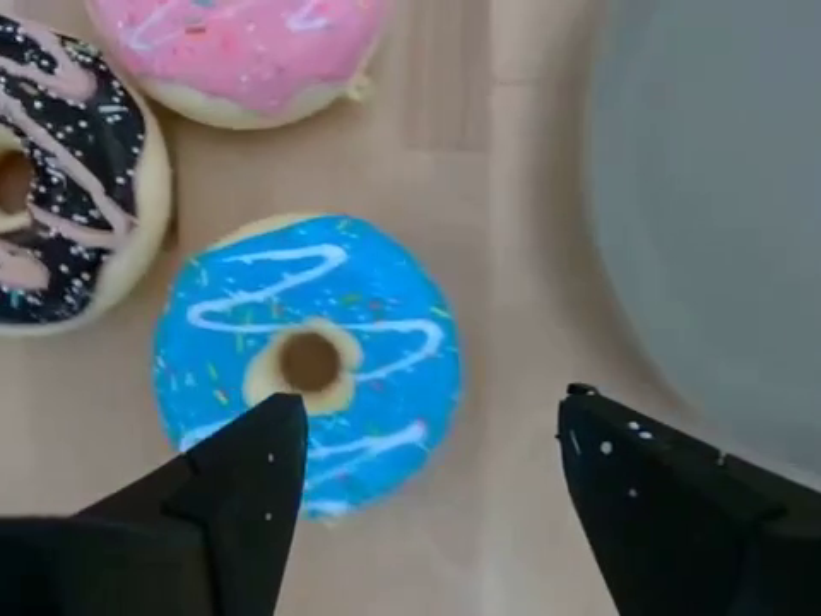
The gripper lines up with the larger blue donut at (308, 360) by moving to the left.
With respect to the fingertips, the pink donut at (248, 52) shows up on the left side of the frame.
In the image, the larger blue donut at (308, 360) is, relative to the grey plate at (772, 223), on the left.
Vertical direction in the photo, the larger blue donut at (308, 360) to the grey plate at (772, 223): up.
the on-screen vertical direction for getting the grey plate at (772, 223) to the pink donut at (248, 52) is up
